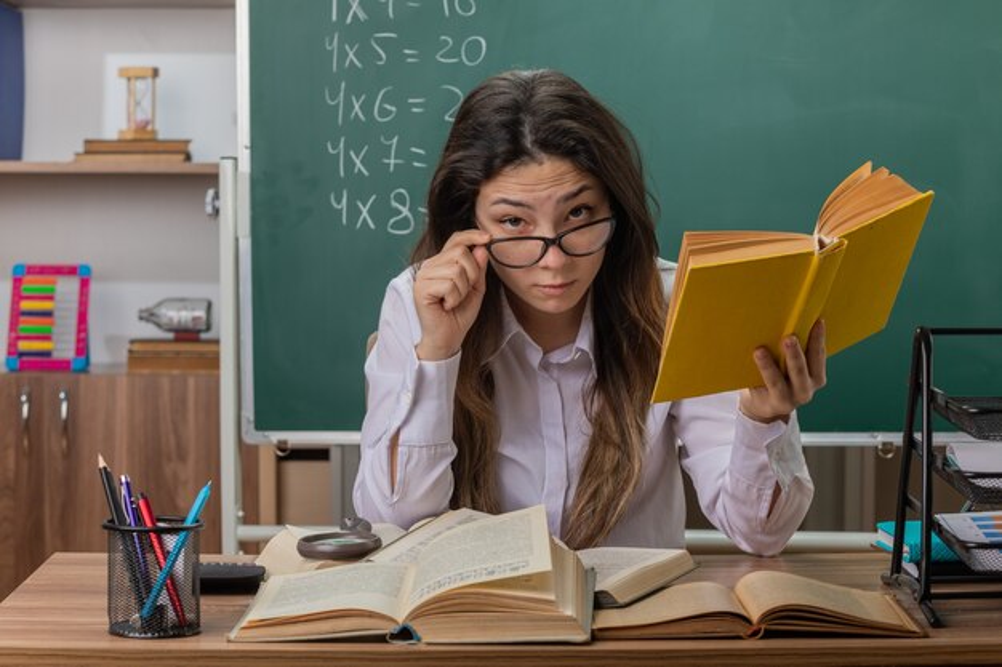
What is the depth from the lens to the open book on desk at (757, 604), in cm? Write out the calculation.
Opposite edges: (593, 615), (905, 611)
True size across the view ≈ 28.7 cm
Size in the image = √((905 − 593)² + (615 − 611)²) = 312 px
Focal length ≈ 2100 px
Depth = focal length × true size / size in the image = 2100 × 28.7 / 312 = 193.2 cm
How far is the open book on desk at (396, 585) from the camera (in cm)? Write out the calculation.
Opposite edges: (255, 595), (593, 592)
True size across the view ≈ 30.6 cm
Size in the image = √((593 − 255)² + (595 − 592)²) = 338 px
Depth = focal length × true size / size in the image = 2100 × 30.6 / 338 = 190.1 cm
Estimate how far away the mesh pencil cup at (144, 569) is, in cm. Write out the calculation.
Opposite edges: (158, 517), (158, 638)
True size across the view ≈ 11.1 cm
Size in the image = 638 − 517 = 121 px
Depth = focal length × true size / size in the image = 2100 × 11.1 / 121 = 192.6 cm
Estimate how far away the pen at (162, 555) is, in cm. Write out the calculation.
Opposite edges: (140, 495), (182, 626)
True size across the view ≈ 12.6 cm
Size in the image = √((182 − 140)² + (626 − 495)²) = 138 px
Depth = focal length × true size / size in the image = 2100 × 12.6 / 138 = 191.7 cm
